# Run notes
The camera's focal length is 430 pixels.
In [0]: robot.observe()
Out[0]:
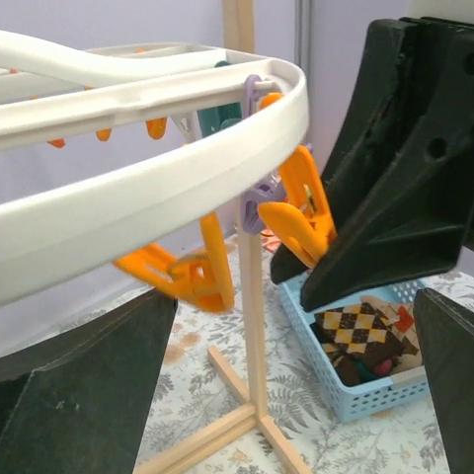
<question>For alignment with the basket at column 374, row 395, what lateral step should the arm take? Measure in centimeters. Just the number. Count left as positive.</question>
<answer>-9.5</answer>
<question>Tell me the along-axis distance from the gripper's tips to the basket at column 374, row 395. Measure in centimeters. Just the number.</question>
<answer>11.2</answer>
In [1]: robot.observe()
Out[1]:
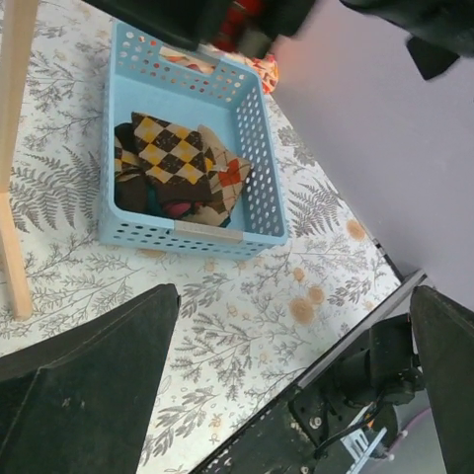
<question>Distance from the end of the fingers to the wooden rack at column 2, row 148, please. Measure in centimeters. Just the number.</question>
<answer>33.9</answer>
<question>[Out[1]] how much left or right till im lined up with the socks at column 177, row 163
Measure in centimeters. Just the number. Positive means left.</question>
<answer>14.5</answer>
